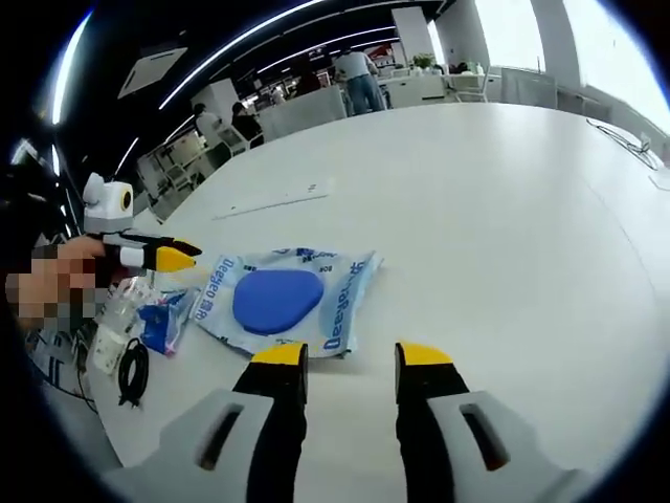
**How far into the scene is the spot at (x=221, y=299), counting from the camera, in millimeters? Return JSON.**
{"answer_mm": 230}

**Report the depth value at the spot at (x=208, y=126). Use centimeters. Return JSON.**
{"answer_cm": 260}

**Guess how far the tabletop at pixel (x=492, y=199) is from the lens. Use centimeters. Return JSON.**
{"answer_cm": 23}

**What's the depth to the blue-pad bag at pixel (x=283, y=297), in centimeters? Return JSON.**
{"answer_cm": 20}

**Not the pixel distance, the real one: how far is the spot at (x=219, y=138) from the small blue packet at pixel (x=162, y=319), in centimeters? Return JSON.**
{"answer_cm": 348}

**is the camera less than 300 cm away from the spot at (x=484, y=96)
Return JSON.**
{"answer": true}

